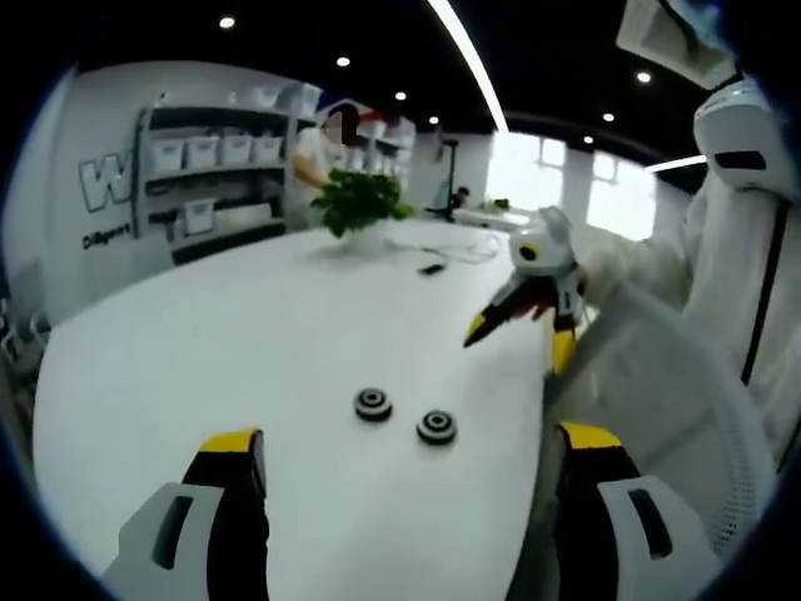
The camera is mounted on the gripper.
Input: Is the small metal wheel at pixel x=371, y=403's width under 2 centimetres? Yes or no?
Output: no
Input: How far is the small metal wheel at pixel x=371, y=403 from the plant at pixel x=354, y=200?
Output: about 70.6 centimetres
